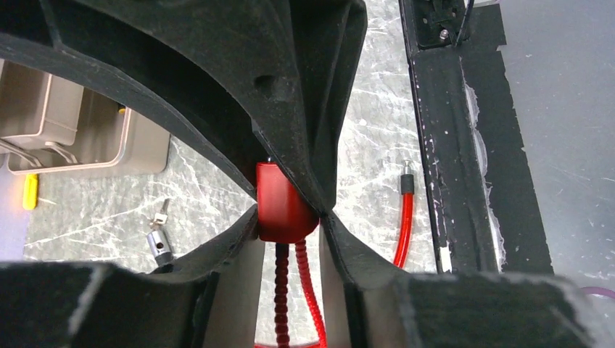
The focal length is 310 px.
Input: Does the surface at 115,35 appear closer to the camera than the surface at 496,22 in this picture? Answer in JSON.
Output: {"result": true}
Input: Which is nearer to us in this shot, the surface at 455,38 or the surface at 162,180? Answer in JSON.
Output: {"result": "surface at 455,38"}
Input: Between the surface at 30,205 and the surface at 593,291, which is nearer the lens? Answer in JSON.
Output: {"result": "surface at 593,291"}
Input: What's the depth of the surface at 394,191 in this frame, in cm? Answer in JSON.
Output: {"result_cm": 42.1}
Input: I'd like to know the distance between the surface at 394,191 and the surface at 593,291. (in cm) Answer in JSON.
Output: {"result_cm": 23.6}
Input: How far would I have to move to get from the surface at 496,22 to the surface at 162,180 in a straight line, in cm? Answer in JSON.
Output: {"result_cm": 55.9}
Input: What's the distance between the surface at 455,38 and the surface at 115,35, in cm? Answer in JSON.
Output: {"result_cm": 47.1}
